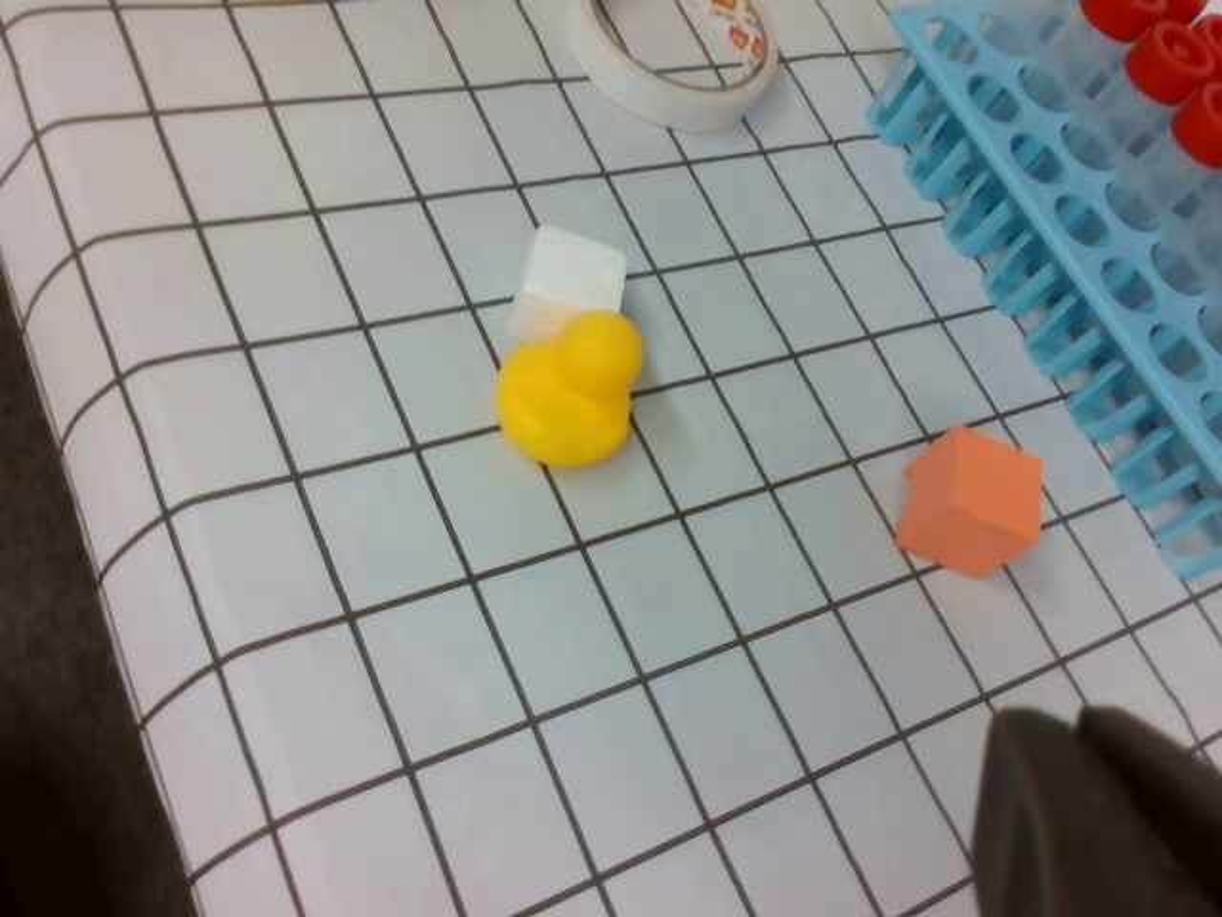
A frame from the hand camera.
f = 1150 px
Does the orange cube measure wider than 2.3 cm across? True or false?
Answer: True.
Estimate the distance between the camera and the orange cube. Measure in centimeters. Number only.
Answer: 40.3
